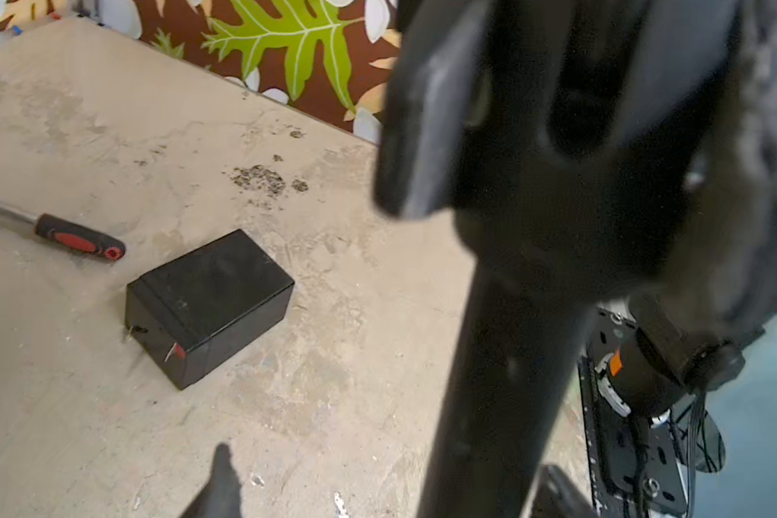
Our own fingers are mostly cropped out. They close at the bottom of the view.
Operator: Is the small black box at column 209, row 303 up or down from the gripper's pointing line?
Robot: down
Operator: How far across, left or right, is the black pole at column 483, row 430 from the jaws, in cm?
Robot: right by 1.2 cm
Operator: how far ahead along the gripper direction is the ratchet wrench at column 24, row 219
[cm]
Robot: approximately 29.7 cm
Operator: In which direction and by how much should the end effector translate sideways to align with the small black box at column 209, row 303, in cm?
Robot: left by 13.1 cm
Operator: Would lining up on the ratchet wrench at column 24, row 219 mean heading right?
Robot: no
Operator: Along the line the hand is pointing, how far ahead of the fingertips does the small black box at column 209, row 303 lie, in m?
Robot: approximately 0.234 m
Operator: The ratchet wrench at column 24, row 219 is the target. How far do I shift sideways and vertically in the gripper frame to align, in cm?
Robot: left by 29.3 cm / down by 10.3 cm
